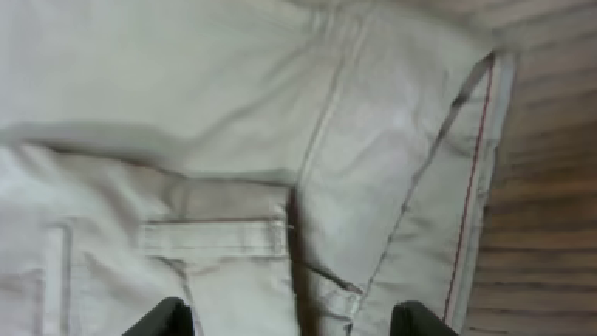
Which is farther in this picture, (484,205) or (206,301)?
(206,301)

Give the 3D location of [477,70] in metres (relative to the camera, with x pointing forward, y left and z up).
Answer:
(0.173, -0.062, 0.034)

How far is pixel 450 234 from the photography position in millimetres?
184

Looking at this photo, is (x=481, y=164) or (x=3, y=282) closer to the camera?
(x=481, y=164)

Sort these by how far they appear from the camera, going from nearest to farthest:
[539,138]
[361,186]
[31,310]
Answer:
1. [539,138]
2. [361,186]
3. [31,310]

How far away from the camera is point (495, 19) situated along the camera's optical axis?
0.169 m

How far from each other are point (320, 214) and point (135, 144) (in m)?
0.091

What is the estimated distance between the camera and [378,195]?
19.3 centimetres

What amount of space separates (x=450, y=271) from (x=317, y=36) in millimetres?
101

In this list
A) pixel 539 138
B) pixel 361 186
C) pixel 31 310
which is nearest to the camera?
pixel 539 138

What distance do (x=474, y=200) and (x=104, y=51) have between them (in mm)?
172

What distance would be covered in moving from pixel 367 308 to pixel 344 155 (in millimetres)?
61

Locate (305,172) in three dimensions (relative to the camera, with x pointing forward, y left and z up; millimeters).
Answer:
(202, -3, -2)

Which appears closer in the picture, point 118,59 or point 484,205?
point 484,205

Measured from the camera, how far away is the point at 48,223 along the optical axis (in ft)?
0.706

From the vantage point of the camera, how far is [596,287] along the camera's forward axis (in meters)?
0.168

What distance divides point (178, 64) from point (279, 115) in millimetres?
51

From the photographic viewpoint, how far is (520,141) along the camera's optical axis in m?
0.171

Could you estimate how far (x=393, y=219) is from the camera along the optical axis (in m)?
0.192

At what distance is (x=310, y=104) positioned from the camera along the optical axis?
197 mm

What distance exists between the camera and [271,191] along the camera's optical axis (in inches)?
7.91

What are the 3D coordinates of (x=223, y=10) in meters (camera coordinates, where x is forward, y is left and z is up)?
(0.201, 0.031, 0.064)
